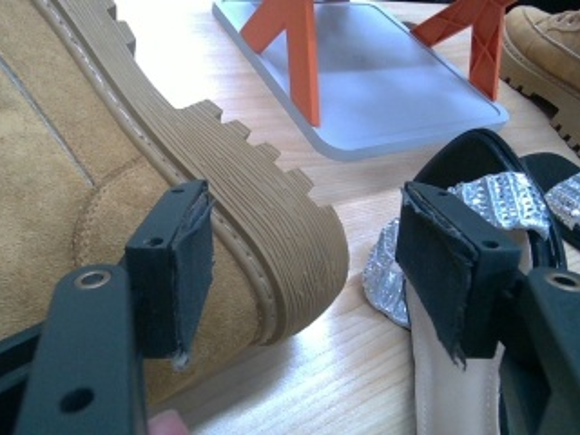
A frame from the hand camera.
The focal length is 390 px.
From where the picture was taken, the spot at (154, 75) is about 0.32 m away.
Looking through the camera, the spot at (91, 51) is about 0.17 m away.
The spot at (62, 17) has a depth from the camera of 0.17 m.
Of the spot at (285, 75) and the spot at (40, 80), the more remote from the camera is the spot at (285, 75).
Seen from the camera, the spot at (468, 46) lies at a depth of 0.55 m.
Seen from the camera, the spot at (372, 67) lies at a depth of 0.41 m.
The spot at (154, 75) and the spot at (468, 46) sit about 0.44 m from each other.
